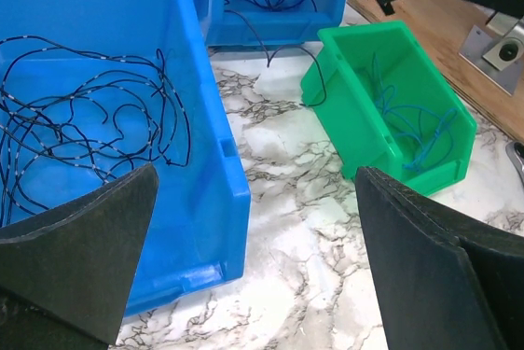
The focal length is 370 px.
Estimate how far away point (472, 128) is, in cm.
35.5
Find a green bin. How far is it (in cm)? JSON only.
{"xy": [393, 117], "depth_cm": 43.2}
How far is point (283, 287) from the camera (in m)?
0.29
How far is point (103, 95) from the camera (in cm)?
31.9
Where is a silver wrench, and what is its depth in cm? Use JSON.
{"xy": [518, 154], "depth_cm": 47.5}
